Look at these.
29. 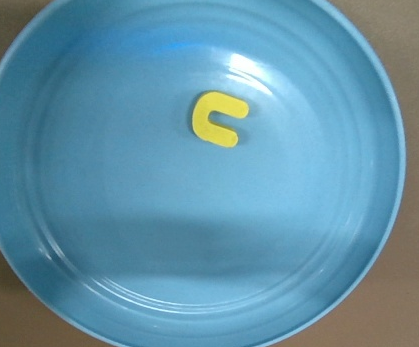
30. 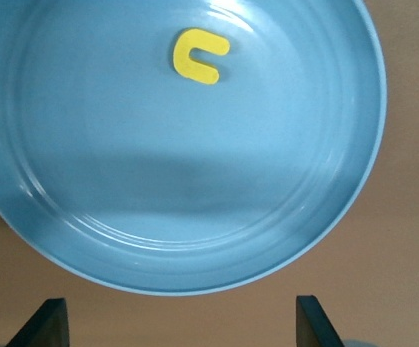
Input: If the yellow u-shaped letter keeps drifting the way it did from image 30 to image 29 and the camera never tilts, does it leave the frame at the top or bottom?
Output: bottom
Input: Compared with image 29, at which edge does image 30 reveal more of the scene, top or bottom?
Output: bottom
